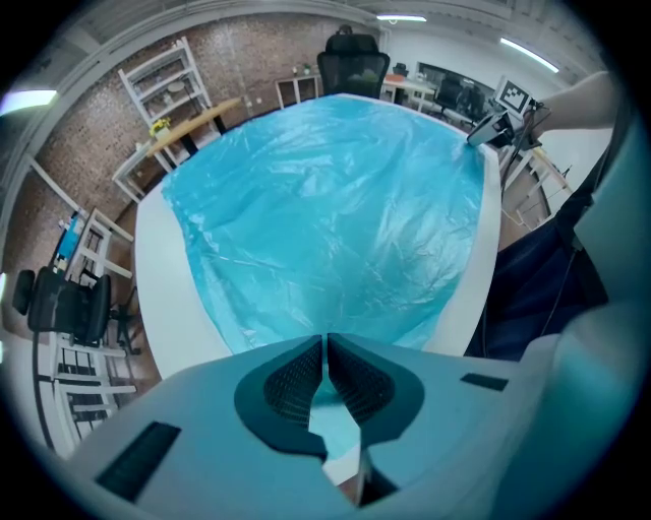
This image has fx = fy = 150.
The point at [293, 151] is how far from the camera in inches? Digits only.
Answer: 9
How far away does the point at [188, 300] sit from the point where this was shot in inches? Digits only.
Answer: 6
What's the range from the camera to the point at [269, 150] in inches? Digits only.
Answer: 9
